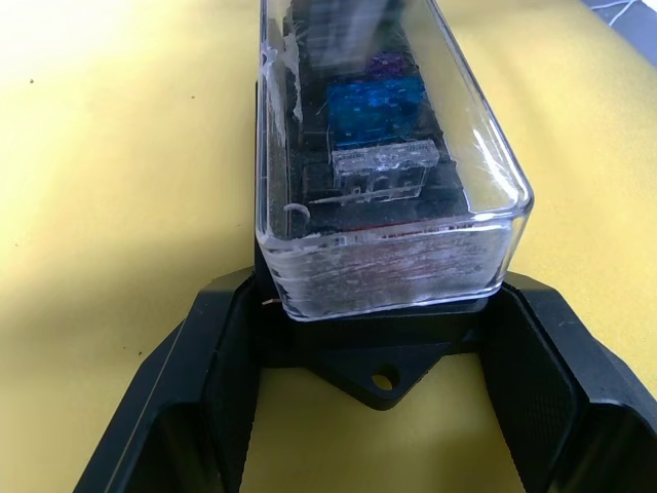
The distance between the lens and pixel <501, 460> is 8.1 cm.
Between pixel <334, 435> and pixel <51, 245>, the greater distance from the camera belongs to pixel <51, 245>.
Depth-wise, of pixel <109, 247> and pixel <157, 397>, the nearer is pixel <157, 397>.
